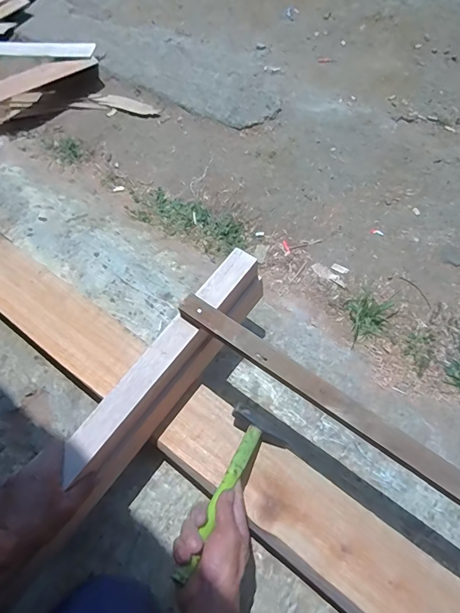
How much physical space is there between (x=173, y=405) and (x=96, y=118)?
1.005 metres

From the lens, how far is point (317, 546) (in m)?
0.553

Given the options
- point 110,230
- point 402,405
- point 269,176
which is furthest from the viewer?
point 269,176

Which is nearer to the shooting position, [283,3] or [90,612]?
[90,612]

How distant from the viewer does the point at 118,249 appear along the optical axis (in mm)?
906

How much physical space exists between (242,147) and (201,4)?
0.878m

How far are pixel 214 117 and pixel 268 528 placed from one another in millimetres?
1050

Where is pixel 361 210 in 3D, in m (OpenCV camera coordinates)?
(0.327, -0.239, 1.016)

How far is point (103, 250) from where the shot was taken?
899mm

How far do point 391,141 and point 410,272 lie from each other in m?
0.427

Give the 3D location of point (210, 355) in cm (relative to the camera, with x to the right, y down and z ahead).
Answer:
(-3.2, 8.0, 67.1)

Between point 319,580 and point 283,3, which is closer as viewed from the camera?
point 319,580

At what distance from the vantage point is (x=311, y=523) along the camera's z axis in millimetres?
567

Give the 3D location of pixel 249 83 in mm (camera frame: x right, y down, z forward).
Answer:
(59, -678, 1248)

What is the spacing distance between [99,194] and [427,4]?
132.8cm

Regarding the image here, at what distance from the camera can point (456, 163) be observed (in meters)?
1.059

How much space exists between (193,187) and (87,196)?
0.898 feet

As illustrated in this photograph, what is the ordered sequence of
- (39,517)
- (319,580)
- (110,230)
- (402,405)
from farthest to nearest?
(110,230), (402,405), (319,580), (39,517)

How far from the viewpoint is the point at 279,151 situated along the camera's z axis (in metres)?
1.120

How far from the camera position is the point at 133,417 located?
56.7 cm

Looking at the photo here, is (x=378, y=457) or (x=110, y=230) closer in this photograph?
(x=378, y=457)

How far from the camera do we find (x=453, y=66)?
128.2 centimetres

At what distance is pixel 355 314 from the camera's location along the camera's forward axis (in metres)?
0.870
